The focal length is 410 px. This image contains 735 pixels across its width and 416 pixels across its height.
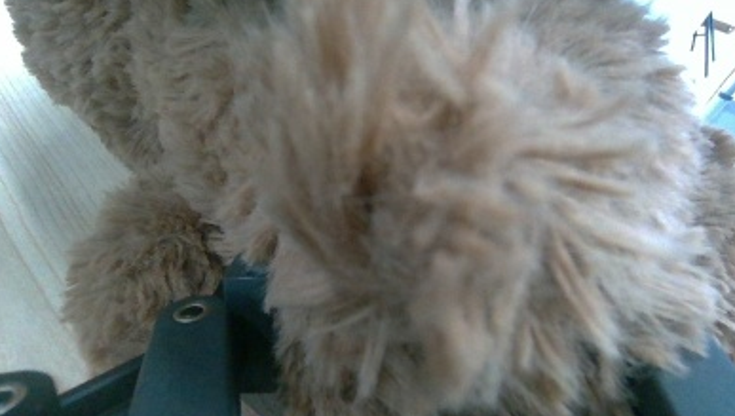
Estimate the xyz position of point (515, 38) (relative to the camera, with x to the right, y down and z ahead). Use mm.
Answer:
(25, -28, 70)

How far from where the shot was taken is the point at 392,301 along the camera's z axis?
62 mm

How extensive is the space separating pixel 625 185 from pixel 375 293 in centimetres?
4.4

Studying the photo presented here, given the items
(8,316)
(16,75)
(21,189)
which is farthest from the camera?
(16,75)

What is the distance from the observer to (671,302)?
6.5 cm

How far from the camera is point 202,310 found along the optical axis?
7.6 cm

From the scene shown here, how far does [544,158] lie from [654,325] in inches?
1.22

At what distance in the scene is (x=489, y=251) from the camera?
0.197 ft

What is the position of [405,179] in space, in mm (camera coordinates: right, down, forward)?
(6, -4, 62)

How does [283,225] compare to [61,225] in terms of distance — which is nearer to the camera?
[283,225]

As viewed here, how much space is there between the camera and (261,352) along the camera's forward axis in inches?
3.06

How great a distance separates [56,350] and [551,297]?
0.443 ft

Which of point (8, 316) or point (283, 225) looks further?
point (8, 316)

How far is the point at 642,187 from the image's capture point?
68 millimetres

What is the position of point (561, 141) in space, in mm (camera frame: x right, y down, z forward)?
(30, -10, 65)

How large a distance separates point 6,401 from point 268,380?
3.8cm

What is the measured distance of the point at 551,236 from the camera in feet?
0.202

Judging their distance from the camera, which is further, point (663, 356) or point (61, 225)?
point (61, 225)

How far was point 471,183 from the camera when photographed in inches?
2.42

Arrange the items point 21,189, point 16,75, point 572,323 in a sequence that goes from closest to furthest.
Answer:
point 572,323, point 21,189, point 16,75

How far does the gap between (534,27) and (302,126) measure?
1.74 inches

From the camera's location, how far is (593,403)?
61 mm

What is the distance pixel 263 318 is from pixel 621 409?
0.061m
